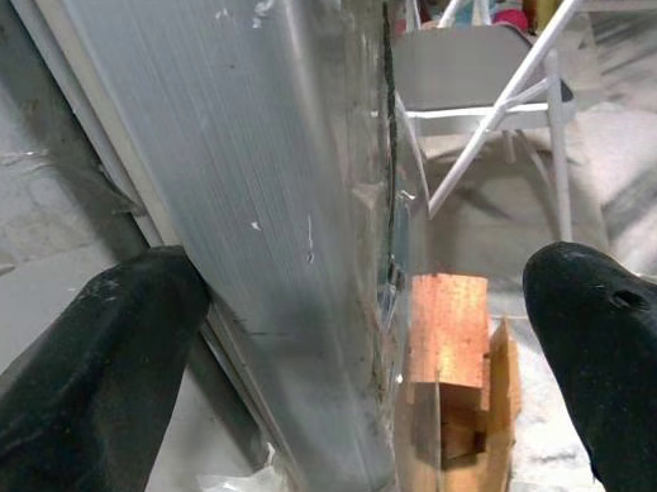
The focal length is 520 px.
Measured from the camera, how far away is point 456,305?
765 millimetres

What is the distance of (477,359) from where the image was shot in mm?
710

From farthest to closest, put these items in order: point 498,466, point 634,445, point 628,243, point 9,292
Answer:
point 628,243 > point 498,466 > point 9,292 > point 634,445

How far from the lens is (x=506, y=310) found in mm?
969

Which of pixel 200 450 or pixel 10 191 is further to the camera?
pixel 200 450

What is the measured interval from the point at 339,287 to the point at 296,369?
2.8 centimetres

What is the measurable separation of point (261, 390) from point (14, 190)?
0.224ft

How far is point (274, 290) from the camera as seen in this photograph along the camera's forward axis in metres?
0.094

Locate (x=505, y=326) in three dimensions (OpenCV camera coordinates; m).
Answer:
(0.320, 0.146, 0.930)

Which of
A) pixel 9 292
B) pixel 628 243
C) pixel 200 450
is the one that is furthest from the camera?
pixel 628 243

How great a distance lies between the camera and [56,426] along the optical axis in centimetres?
5.8

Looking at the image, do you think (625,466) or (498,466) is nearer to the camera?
(625,466)

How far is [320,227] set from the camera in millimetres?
86

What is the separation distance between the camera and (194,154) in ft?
0.247

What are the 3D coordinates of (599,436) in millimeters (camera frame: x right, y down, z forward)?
(40, 28, 76)

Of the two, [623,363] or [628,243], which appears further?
[628,243]

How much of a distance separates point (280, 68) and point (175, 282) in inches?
1.50

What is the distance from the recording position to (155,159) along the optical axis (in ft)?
0.252

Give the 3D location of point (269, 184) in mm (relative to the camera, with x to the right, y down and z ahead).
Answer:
(-9, -9, 78)

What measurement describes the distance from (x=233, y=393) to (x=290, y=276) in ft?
0.195

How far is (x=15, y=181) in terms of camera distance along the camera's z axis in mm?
82

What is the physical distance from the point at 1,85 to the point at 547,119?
0.846 meters
